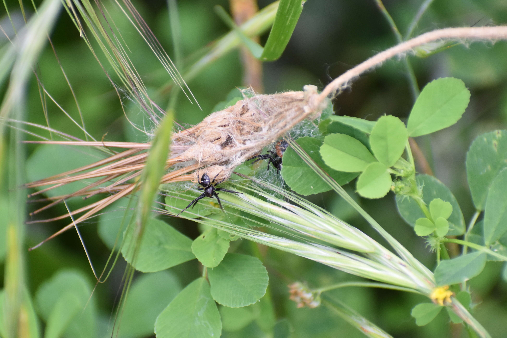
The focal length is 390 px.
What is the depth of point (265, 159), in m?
0.099
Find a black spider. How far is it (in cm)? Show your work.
Position in the image: (208, 191)
Opposite edges: (176, 215), (224, 180)
Apparent size = √((224 − 176)² + (215 − 180)²) = 59 px
Real size ≈ 1.4 cm
Distance = focal length × real size ÷ apparent size = 390 × 1.4 ÷ 59 = 9.3 cm
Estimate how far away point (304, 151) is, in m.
0.091
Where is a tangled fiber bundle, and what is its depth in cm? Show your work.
Position in the image: (187, 150)
Opposite edges: (31, 213), (321, 101)
Apparent size = √((321 − 31)² + (213 − 101)²) = 311 px
Real size ≈ 7.3 cm
Distance = focal length × real size ÷ apparent size = 390 × 7.3 ÷ 311 = 9.2 cm
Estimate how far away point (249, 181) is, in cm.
9.4
